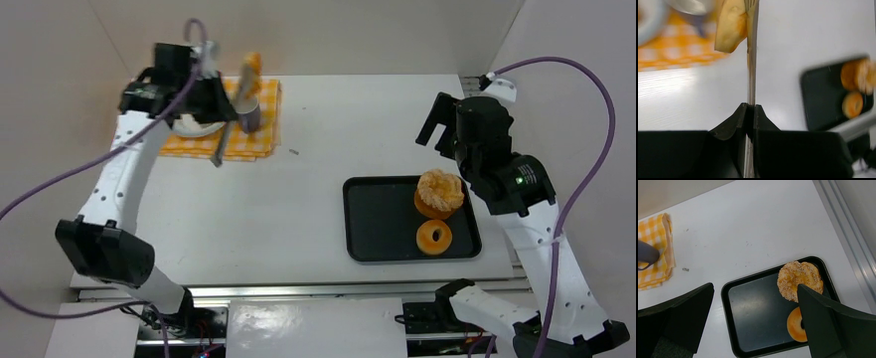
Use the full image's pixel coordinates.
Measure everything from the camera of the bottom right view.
### how far is the cloth at (666,241) from the tray at (753,317) in real life
18.3 inches

### What's the camera's distance to the cloth at (666,241)?
23.1 inches

### In this picture, how far from the camera is the tray at (753,317)?
18.3 inches

### So how far away from us is the spot at pixel (811,237) in this picture?
19.1 inches

### The spot at pixel (755,277) closer than 40 inches to the lens? Answer yes or no.
Yes

### From this vantage point, how far off is the spot at pixel (830,261)?
18.0 inches

### From this vantage point, how far off is the spot at pixel (791,314)?
16.6 inches

